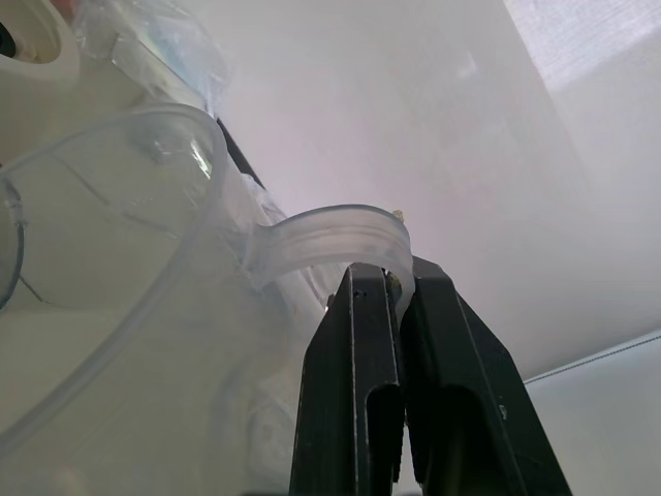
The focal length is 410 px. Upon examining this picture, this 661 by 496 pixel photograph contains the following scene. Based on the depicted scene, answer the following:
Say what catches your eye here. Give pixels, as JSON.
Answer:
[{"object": "clear cup", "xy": [104, 258]}]

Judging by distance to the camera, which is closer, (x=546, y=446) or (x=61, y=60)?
(x=546, y=446)

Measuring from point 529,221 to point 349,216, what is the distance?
0.723 metres

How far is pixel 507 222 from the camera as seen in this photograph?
0.725m

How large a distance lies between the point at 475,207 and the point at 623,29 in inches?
12.40

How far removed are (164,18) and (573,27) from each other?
0.553 meters

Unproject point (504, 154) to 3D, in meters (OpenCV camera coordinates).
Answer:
(0.292, -0.152, 0.664)

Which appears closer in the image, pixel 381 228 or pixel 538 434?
pixel 538 434

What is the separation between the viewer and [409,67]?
0.627 m

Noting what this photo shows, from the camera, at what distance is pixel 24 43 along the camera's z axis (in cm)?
25.6

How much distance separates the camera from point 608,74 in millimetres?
570

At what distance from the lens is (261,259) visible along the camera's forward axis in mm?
86

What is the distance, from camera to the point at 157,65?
52.0 cm

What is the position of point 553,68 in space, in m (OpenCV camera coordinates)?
(0.327, -0.257, 0.582)

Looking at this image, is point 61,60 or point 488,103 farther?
point 488,103

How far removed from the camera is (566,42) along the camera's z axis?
0.562 metres

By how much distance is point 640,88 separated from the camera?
56.9 centimetres

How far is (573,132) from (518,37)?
169 mm
